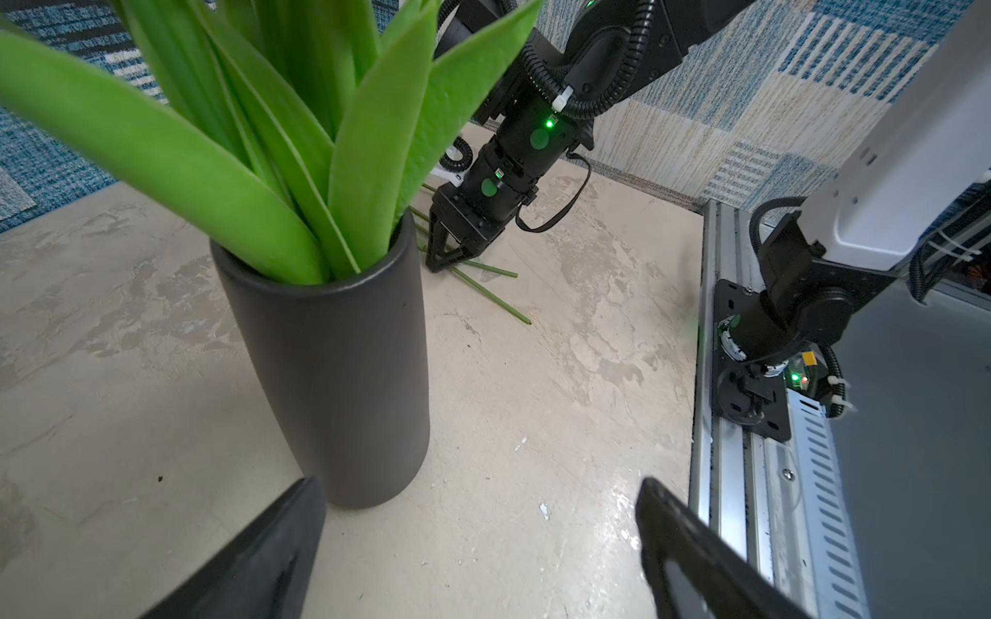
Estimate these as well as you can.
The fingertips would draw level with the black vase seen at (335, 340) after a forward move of 43 mm.
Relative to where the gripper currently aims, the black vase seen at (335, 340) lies 48 mm left and 20 mm up.
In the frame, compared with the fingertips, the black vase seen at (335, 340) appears higher.
